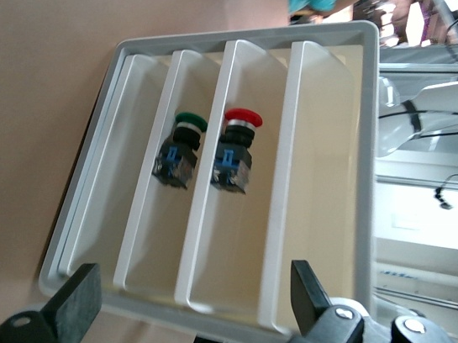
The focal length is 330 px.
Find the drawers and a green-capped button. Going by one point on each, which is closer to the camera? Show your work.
Drawers: pixel (195, 293), depth ≈ 26.8 cm
Green-capped button: pixel (183, 150), depth ≈ 33.3 cm
Compare the depths: 26.8 < 33.3
Closer to the camera: drawers
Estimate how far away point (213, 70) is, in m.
0.381
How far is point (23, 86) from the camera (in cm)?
28.6
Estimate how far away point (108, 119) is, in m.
0.362
